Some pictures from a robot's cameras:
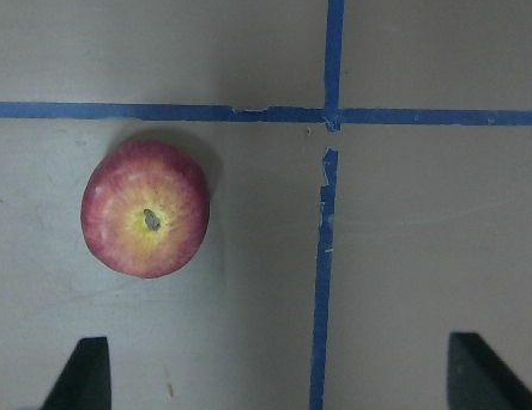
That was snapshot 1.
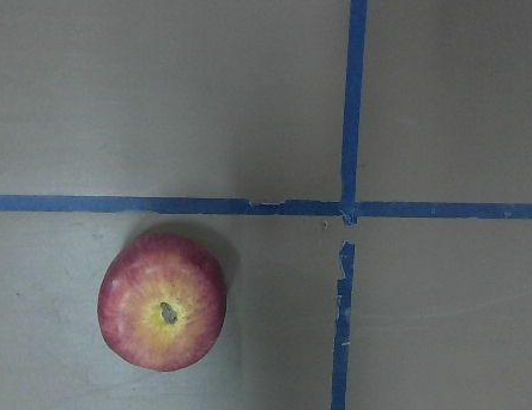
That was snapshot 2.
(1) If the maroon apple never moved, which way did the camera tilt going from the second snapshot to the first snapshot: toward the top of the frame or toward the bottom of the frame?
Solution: Toward the bottom of the frame.
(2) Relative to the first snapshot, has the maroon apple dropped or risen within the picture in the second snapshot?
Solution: Dropped.
